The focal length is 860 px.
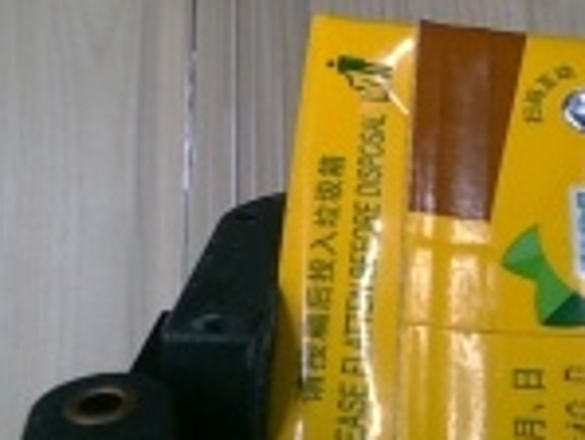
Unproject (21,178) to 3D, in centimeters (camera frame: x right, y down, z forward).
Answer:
(-10.1, -1.6, 33.5)

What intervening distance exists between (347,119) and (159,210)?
0.24 metres

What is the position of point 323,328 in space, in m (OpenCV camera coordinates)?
(0.003, 0.010, 0.082)

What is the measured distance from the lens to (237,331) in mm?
75

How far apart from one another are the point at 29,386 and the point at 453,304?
0.835ft

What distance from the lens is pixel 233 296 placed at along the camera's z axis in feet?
0.27

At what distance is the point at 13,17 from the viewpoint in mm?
359

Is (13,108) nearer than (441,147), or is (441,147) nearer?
(441,147)

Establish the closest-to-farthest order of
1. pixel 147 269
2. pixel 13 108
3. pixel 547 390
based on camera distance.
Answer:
pixel 547 390 → pixel 147 269 → pixel 13 108

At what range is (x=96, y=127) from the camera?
339 millimetres

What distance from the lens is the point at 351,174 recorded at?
0.09 meters

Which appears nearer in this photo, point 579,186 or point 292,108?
point 579,186

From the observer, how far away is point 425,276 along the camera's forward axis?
0.08 metres

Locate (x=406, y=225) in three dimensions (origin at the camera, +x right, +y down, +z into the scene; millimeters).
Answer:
(12, 1, 85)

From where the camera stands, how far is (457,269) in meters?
0.08

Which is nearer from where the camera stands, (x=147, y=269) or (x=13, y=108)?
(x=147, y=269)

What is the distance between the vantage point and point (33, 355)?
31.1 centimetres

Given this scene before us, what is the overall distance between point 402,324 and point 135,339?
23.9 centimetres

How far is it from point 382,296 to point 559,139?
0.081 ft

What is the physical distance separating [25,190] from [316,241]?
26.7cm

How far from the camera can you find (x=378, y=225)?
0.09 metres

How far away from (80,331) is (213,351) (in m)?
0.25

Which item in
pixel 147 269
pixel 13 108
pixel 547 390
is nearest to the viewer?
pixel 547 390
